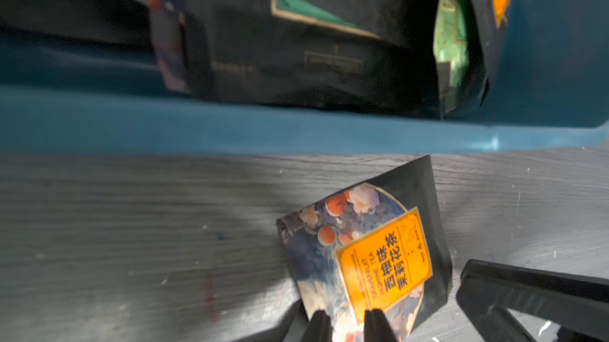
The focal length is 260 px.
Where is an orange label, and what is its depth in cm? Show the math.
Pixel: (384, 263)
Endpoints: (369, 233), (404, 296)
Size in pixels = √((404 − 369)² + (296 − 233)²) = 72 px
Physical size ≈ 3.7 cm
Distance = focal length × physical size / size in pixels = 260 × 3.7 / 72 = 13.4 cm
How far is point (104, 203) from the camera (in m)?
0.078
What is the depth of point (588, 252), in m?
0.285
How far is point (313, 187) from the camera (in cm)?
11.1
